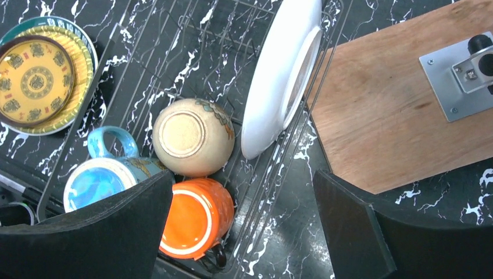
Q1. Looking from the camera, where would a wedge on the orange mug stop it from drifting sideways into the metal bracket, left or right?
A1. right

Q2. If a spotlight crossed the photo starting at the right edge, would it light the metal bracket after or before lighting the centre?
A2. before

